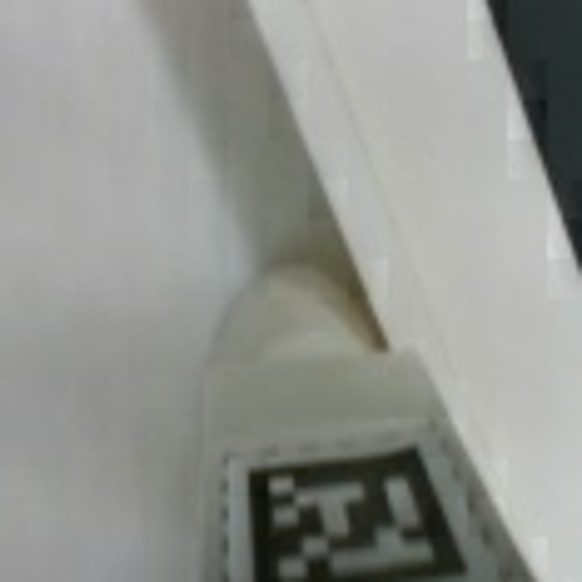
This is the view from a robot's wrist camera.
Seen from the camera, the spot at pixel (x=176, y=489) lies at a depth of 148 mm.
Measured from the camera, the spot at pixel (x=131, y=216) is 141 mm away.
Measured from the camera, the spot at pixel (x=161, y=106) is 139 mm away.
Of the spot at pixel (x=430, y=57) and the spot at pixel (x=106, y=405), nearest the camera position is the spot at pixel (x=430, y=57).
